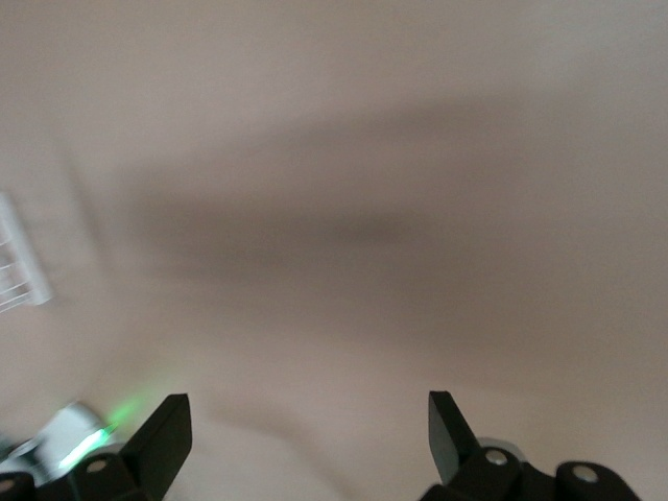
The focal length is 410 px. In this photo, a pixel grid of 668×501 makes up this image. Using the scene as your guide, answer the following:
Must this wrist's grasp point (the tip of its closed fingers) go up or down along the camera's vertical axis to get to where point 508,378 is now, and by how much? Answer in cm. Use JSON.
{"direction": "down", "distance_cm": 8.9}

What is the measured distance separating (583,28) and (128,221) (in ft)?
2.055

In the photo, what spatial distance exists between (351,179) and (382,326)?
193 millimetres

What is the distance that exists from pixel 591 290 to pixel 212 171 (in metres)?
0.460

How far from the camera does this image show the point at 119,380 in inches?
33.49

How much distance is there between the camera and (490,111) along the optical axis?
14.60 inches

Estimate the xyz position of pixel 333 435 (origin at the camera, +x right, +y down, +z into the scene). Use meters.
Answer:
(-0.005, 0.293, 0.643)

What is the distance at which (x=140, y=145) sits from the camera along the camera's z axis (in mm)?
563

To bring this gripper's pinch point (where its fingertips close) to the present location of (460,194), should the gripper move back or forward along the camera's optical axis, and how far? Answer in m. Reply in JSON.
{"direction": "forward", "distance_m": 0.248}

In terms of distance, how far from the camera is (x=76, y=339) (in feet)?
2.816

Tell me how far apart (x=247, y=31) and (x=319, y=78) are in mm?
97

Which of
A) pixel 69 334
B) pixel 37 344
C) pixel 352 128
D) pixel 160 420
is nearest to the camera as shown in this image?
pixel 160 420

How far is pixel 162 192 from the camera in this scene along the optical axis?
58.2cm

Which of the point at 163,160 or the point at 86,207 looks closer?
the point at 163,160

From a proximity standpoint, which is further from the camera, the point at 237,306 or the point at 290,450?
the point at 290,450

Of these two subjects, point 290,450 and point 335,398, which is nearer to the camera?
point 335,398

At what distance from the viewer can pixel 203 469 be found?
0.859 meters

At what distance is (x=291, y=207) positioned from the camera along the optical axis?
502 millimetres

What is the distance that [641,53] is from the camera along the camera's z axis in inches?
12.29

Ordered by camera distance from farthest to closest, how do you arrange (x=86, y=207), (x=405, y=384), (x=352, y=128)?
(x=86, y=207), (x=405, y=384), (x=352, y=128)

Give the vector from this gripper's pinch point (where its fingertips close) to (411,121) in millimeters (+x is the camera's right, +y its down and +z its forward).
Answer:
(86, -190, 239)

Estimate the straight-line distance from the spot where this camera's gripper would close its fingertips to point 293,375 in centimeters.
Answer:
48.1

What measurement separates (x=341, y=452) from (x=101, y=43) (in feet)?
2.248

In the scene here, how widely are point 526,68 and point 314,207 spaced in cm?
26.1

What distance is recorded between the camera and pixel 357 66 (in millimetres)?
403

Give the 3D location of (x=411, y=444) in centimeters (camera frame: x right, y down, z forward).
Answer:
(10.8, 27.7, 57.9)

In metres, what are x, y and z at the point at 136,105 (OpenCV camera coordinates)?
(-0.269, -0.196, 0.538)
